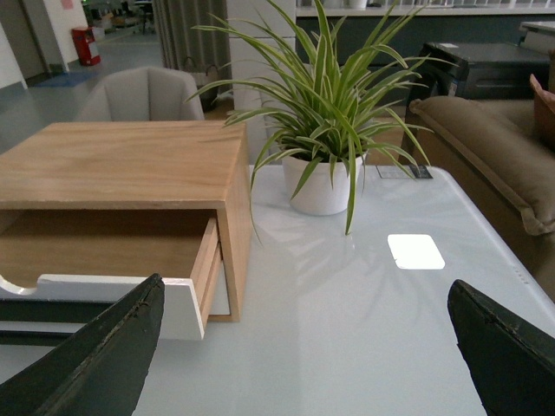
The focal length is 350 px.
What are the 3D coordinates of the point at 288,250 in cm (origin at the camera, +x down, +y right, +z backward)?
(7.2, 1.9, -63.8)

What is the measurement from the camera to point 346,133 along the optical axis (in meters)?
0.645

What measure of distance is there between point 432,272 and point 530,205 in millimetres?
559

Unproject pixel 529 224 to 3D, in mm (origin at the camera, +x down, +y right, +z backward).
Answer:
(35, 675, -917)

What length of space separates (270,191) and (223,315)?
0.384 metres

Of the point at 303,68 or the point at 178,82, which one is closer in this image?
the point at 303,68

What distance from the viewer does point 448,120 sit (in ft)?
4.674

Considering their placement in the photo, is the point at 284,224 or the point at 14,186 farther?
the point at 284,224

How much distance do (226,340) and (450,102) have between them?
1.474 metres

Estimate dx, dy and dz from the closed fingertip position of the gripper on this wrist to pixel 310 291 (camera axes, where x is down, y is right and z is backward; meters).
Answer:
(0.105, 0.045, -0.453)

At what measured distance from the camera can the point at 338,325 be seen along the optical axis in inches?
19.64

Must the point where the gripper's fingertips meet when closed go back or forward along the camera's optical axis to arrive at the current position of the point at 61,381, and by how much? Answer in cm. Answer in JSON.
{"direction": "back", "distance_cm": 4.0}

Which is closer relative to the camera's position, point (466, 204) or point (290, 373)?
point (290, 373)

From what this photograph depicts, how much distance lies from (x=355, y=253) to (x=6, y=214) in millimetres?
551

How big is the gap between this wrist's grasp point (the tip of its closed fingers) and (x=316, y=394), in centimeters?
37.2

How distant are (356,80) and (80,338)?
597mm

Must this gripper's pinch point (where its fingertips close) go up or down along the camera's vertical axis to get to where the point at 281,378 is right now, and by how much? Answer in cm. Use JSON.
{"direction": "down", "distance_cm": 18.6}

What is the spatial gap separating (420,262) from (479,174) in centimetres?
74.9

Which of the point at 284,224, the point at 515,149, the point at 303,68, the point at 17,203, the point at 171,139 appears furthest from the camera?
the point at 515,149

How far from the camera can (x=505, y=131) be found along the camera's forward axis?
122.2 cm

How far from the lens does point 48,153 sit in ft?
1.624

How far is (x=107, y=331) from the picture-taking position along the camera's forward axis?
0.240 ft

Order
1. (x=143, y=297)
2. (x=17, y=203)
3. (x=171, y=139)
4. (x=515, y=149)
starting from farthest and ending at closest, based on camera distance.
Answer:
(x=515, y=149)
(x=171, y=139)
(x=17, y=203)
(x=143, y=297)

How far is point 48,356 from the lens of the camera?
0.066 m

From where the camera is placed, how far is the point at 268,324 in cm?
49.8

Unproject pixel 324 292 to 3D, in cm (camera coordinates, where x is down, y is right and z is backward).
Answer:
(12.9, 7.5, -55.2)

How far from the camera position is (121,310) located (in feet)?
0.262
